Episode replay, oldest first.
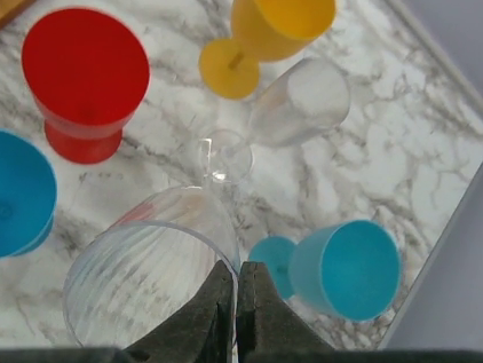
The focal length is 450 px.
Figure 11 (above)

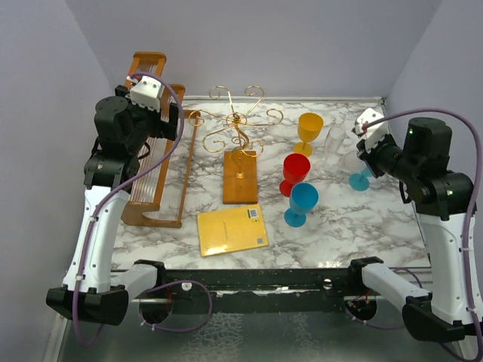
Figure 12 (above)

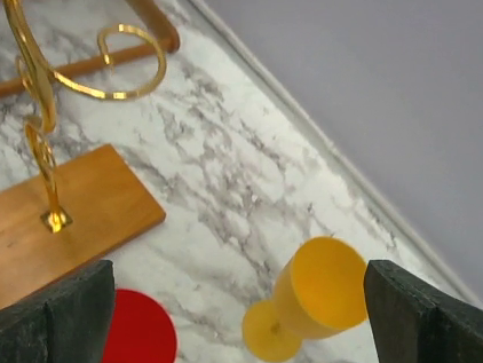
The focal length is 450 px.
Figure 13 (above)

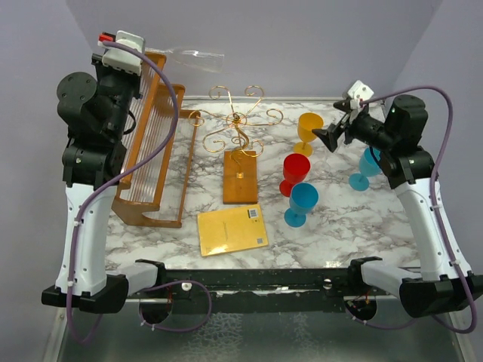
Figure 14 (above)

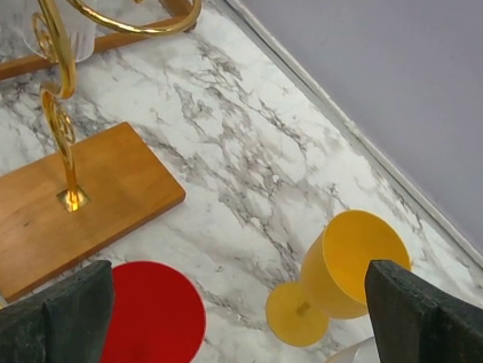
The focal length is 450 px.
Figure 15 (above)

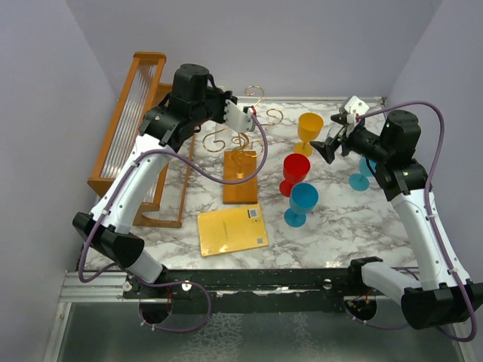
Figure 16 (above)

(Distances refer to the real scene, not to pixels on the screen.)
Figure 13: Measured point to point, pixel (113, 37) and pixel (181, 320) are 44.1 cm apart.
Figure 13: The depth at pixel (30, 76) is 30.6 cm.
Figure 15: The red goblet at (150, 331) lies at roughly 31.9 cm from the camera.
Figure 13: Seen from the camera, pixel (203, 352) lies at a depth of 48.4 cm.
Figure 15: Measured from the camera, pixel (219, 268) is 50.5 cm away.
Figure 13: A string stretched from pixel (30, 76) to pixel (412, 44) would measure 43.9 cm.
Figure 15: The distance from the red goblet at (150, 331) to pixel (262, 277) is 21.2 cm.
